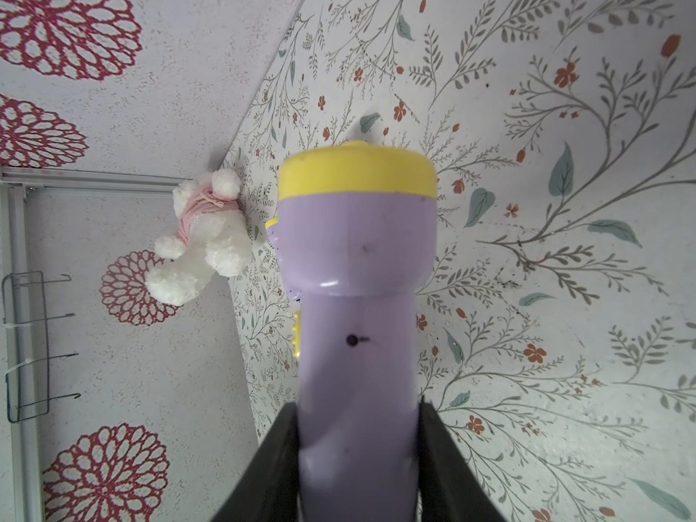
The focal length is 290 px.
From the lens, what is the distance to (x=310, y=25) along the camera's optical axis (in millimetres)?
394

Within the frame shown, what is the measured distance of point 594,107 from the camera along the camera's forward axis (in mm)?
177

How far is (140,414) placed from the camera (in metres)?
0.64

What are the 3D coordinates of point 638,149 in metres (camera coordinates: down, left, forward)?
(-0.061, -0.171, 0.164)

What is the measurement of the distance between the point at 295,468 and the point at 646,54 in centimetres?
25.7

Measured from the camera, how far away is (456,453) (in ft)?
0.23

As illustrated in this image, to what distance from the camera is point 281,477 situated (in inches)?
2.85

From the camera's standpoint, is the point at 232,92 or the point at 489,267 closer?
the point at 489,267

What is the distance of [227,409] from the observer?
0.74 metres

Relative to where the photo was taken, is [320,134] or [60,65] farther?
[60,65]

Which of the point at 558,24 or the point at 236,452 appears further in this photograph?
the point at 236,452

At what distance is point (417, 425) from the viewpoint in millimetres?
84

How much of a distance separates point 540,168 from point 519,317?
0.10m

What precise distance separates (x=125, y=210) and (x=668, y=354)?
3.062ft

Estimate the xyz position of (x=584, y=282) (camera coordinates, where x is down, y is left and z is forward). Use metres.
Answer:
(0.013, -0.159, 0.190)

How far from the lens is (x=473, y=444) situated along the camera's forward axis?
0.27 meters

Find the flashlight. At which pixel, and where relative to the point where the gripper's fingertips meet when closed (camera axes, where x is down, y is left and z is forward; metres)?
[357, 316], offset (-0.036, 0.001, -0.022)

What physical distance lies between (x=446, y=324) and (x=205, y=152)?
0.68 metres
